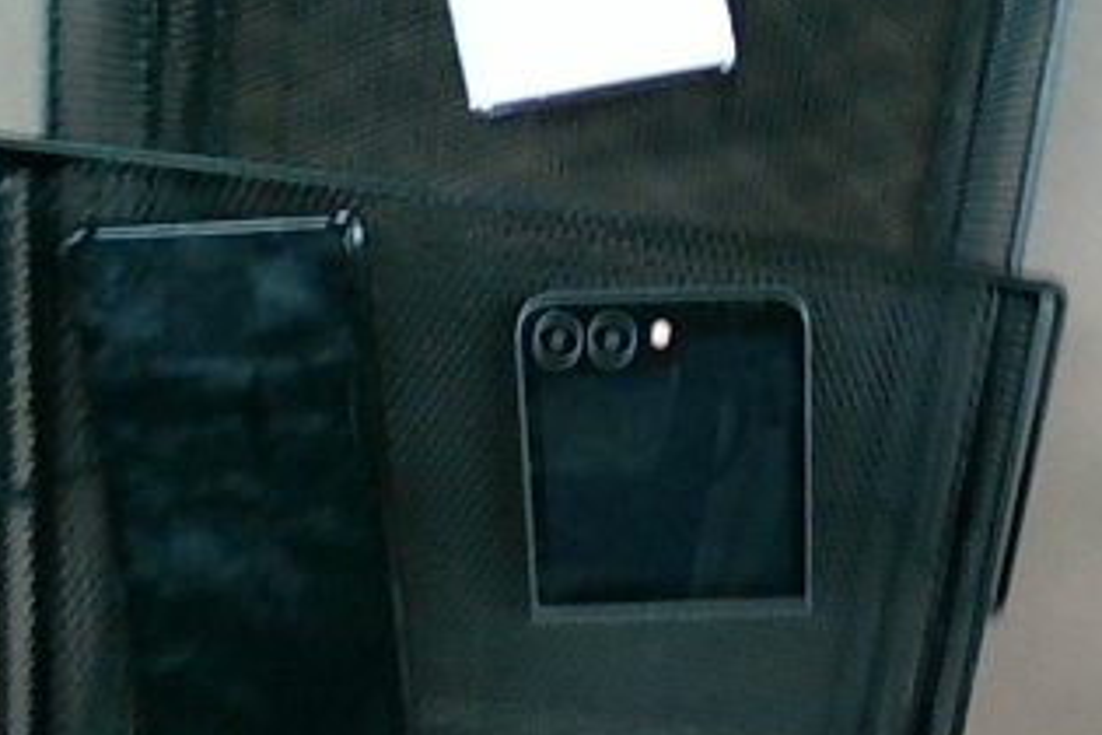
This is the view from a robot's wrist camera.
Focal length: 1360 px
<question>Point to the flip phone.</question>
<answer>[669, 453]</answer>
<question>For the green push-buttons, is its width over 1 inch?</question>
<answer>I don't see any green push-buttons in this image.</answer>
